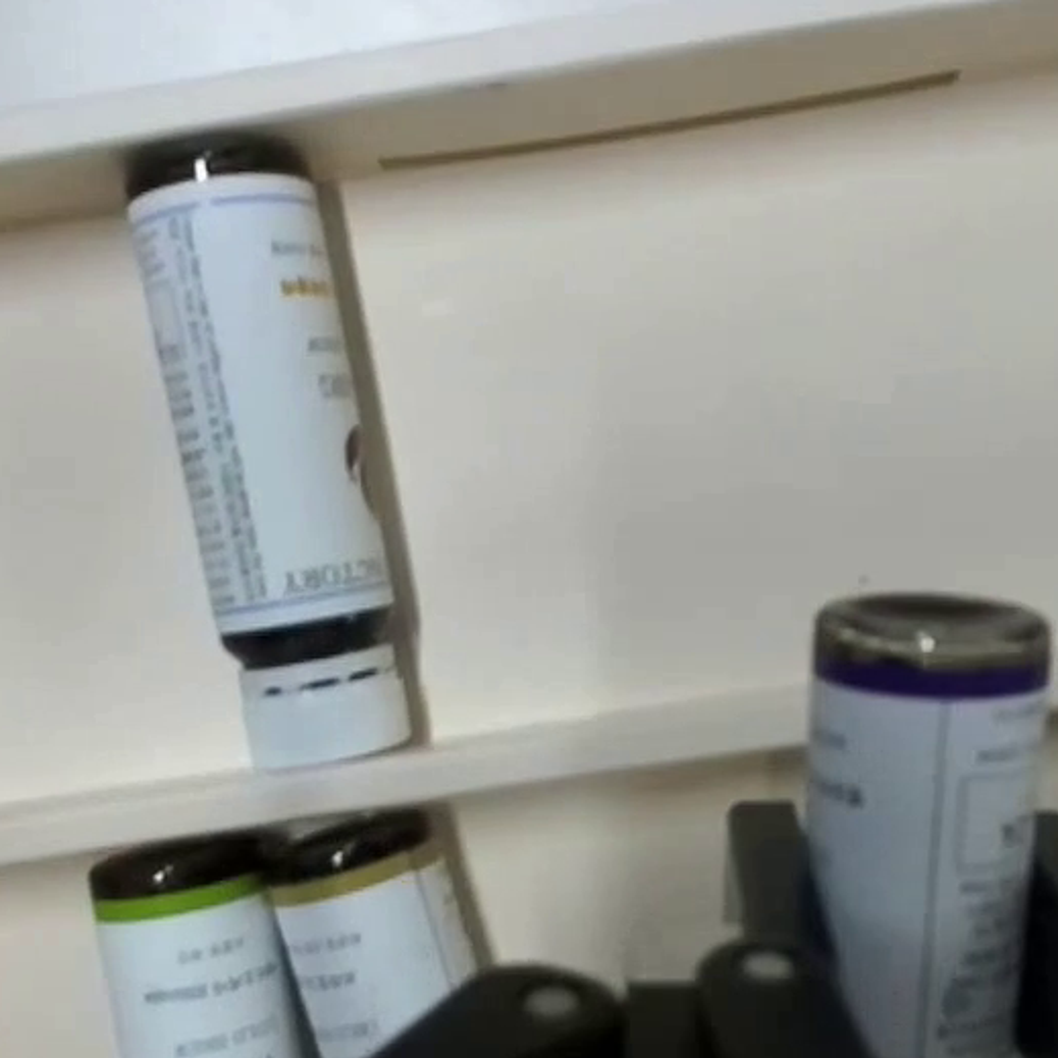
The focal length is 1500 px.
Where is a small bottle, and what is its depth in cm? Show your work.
Location: (227, 210)
Endpoints: (209, 140), (338, 758)
Size in the image = sqrt((338 - 209)^2 + (758 - 140)^2) = 631 px
Actual size: about 8.1 cm
Distance = focal length * actual size / size in the image = 1500 * 8.1 / 631 = 19.3 cm
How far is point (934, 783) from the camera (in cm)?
15.0
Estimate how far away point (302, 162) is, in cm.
19.9
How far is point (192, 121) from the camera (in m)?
0.188
